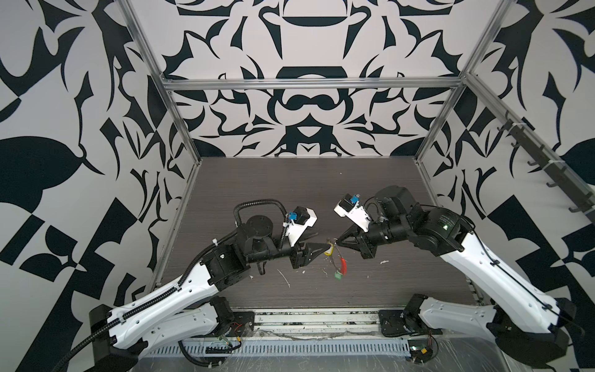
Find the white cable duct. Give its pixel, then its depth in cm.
(379, 344), 71.7 cm
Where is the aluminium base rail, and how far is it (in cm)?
(270, 324), 76.2 cm
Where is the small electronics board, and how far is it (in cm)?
(419, 354), 70.9 cm
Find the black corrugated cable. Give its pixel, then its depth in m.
(181, 346), 0.710 m
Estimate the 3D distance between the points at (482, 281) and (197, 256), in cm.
54.5
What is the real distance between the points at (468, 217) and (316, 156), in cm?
72.7
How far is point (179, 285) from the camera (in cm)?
44.9
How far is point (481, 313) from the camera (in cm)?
50.5
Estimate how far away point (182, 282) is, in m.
0.45
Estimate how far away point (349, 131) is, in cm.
117.1
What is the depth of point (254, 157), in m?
1.25
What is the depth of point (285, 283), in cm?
83.8
